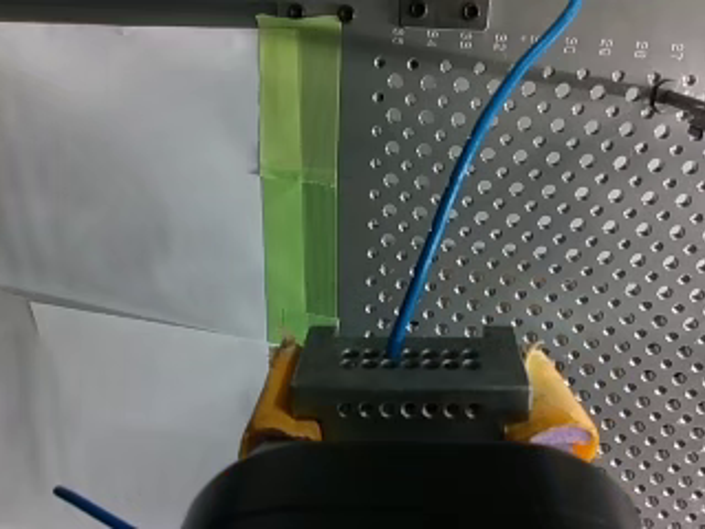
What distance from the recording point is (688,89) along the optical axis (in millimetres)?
375

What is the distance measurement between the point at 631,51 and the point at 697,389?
0.225 meters

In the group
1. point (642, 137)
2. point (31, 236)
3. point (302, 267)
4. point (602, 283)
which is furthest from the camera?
point (31, 236)

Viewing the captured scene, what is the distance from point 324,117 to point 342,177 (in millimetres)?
38

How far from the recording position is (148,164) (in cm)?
45.1

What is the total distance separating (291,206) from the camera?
43.9 centimetres

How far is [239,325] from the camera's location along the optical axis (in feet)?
1.564

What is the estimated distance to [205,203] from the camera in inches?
17.75

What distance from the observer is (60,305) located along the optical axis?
0.506 m

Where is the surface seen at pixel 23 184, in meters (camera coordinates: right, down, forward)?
(-0.226, -0.055, 0.477)

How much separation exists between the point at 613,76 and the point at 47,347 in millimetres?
442

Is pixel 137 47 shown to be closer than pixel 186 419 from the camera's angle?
Yes

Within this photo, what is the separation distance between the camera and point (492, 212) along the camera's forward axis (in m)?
0.418

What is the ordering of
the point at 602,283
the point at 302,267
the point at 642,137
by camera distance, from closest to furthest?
the point at 642,137 → the point at 602,283 → the point at 302,267

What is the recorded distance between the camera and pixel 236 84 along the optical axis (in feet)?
1.384

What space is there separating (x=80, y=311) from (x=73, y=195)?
8.8cm

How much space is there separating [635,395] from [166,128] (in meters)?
0.359

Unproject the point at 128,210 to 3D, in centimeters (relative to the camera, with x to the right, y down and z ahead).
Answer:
(-15.1, -3.6, 46.5)

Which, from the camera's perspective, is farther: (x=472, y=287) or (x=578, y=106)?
(x=472, y=287)

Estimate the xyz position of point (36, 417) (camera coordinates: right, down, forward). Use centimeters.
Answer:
(-25.3, 12.3, 55.0)

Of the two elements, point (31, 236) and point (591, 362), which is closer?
point (591, 362)

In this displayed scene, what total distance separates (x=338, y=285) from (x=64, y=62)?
0.730 ft

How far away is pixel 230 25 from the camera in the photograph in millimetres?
414
